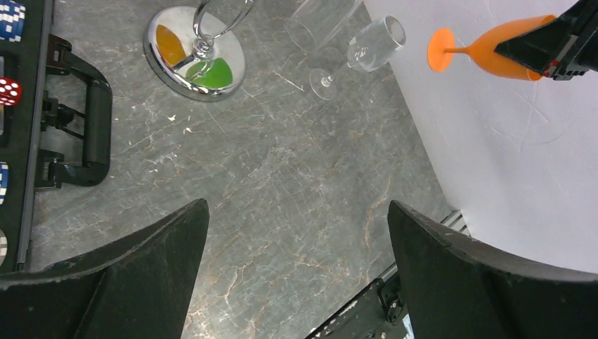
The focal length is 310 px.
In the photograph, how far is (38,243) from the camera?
0.288 m

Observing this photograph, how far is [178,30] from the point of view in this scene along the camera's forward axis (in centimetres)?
42.0

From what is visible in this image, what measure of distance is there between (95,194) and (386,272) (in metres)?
0.481

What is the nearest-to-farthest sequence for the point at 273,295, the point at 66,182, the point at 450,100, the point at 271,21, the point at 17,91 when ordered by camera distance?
the point at 17,91 → the point at 66,182 → the point at 273,295 → the point at 271,21 → the point at 450,100

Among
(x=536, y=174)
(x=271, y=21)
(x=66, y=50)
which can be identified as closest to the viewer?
(x=66, y=50)

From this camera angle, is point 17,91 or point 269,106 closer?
point 17,91

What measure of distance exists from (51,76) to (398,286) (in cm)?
59.8

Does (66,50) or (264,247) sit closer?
(66,50)

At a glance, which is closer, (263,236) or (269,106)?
(263,236)

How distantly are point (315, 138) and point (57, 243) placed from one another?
1.281 feet

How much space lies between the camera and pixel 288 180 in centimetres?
49.0

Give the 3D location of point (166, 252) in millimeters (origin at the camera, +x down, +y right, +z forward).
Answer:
(27, -46, 101)

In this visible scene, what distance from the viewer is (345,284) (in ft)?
1.651

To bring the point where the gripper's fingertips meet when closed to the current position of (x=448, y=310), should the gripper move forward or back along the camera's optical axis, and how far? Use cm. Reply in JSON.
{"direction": "back", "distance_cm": 6.0}

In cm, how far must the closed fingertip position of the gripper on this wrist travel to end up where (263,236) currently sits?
30.3

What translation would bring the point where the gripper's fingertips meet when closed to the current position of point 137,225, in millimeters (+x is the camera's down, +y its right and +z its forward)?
(44, -187, 194)

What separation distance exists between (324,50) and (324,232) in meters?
0.382

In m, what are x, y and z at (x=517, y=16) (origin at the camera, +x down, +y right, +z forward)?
(-0.317, 0.441, 0.621)

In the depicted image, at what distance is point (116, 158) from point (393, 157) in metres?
0.539

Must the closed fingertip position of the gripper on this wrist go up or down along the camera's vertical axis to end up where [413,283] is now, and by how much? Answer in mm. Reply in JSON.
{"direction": "down", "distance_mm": 24}

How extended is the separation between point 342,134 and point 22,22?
471mm

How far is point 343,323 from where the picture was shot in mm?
478

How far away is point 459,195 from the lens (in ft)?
2.611

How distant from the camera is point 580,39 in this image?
335 mm

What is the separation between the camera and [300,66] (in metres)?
0.584

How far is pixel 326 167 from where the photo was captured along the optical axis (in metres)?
0.552

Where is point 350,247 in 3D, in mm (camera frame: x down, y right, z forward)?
(134, 82, 534)
